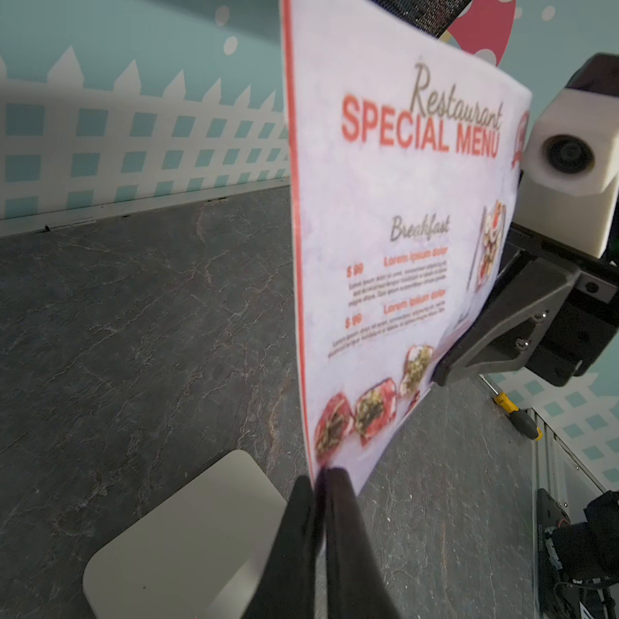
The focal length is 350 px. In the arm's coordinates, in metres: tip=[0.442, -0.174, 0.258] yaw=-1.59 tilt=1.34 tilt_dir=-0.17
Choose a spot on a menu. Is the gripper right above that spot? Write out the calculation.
Menu: pixel (407, 117)
Going straight down, the gripper lands at: (120, 616)
Offset right in the image ≈ -0.026 m (as if seen from straight overhead; perspective puts the point's pixel right of the landing spot)
Offset up in the image ≈ 0.048 m
Image right, in the arm's axes = (cos(yaw), sin(yaw)) = (cos(-1.59), sin(-1.59)) = (-0.019, -1.000)
Image up, in the arm's axes = (-sin(yaw), cos(yaw)) = (1.000, -0.019)
Move = offset right × image right + offset up × image up = -0.026 × (-0.019, -1.000) + 0.048 × (1.000, -0.019) = (0.048, 0.025) m
Goal = tip + move = (0.442, -0.174) + (0.048, 0.025) = (0.490, -0.149) m
Length of the move = √(0.048² + 0.025²) = 0.054 m
Lined up (within 0.02 m)? 0.054 ≥ 0.02, so no
